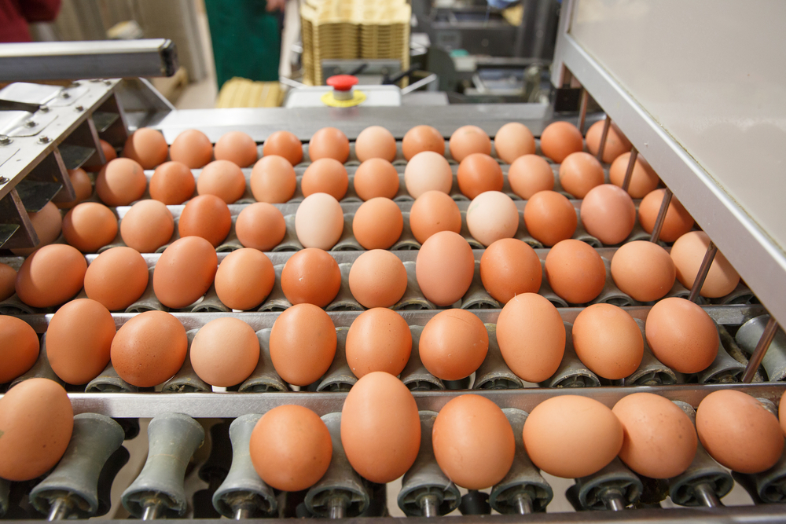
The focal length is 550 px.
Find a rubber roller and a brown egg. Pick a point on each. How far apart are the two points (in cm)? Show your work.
Rubber roller: pixel (427, 480), depth: about 28.8 cm
Brown egg: pixel (380, 427), depth: about 28.9 cm
Offset in the image plane: about 3.6 cm
Depth offset = 28.9 - 28.8 = 0.1 cm
Total distance = sqrt(offset in the image plane^2 + depth offset^2) = sqrt(3.6^2 + 0.1^2) = 3.6 cm
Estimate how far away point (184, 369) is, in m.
0.36
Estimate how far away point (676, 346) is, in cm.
34.3
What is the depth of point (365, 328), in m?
0.34
